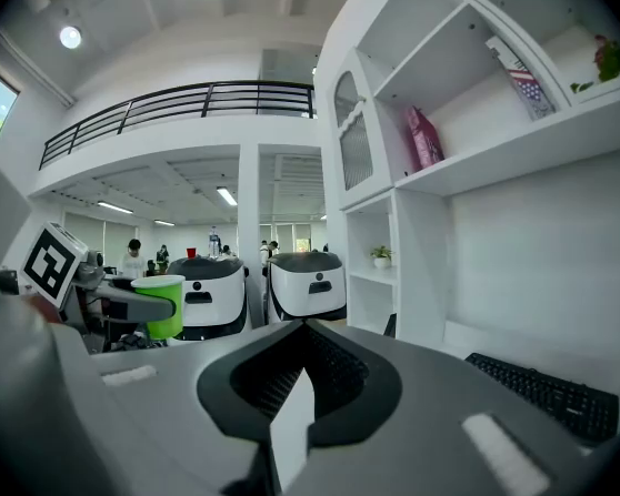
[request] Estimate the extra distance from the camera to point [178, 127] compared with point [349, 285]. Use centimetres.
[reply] 76cm.
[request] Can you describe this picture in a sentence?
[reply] A wide-angle view from a gripper shows a bright white room with shelves on the right, a robotic arm by a green cup on the left, two rounded white and black machines, and a few people in the background under a railed balcony.
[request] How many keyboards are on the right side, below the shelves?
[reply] There is one keyboard there.
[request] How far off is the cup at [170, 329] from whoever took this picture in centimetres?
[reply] 17cm.
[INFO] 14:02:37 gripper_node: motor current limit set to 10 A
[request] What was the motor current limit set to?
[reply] 10 A
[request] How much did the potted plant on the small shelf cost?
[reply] Can't tell from the photo.
